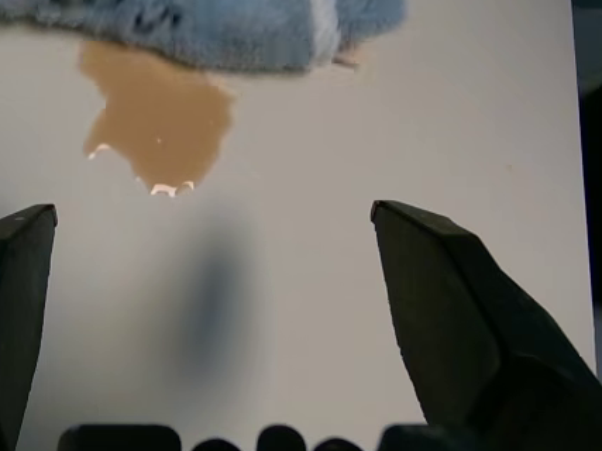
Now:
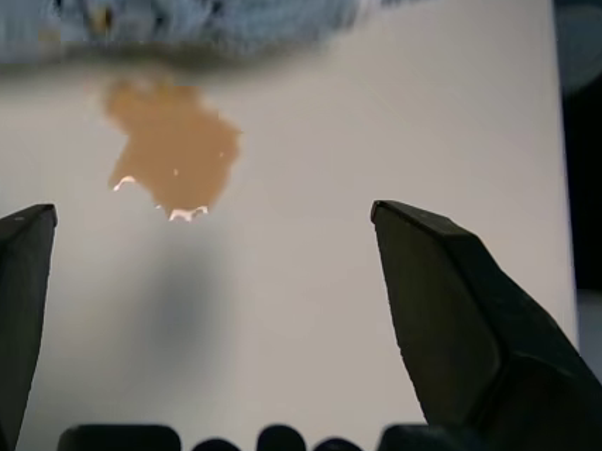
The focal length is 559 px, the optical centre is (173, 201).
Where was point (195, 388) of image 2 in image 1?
[199, 389]
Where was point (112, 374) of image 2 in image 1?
[108, 371]
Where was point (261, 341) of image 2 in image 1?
[271, 340]
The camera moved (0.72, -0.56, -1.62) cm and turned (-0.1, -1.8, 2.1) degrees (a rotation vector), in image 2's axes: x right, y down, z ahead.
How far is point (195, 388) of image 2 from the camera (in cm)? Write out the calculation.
Match in image 1: (199, 389)
Lens distortion: small
Without the rotation = (199, 389) rotated by (0.1, 1.8, -2.1) degrees = (223, 387)
Disparity in x = 223 - 195 = 28 px
Pixels from centre = 223 - 173 = 50 px
Depth = (focal length · move right - pixels from centre · move ahead) / disparity = (559 · 0.72 - 50 · (-1.62)) / 28 = (402.48 - (-81)) / 28 = 483.48 / 28 = 17.3 cm
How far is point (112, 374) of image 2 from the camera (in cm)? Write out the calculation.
Match in image 1: (108, 371)
Lens distortion: small
Without the rotation = (108, 371) rotated by (0.1, 1.8, -2.1) degrees = (132, 371)
Disparity in x = 132 - 112 = 20 px
Pixels from centre = 132 - 173 = -41 px
Depth = (focal length · move right - pixels from centre · move ahead) / disparity = (559 · 0.72 - (-41) · (-1.62)) / 20 = (402.48 - 66.42) / 20 = 336.06 / 20 = 16.8 cm
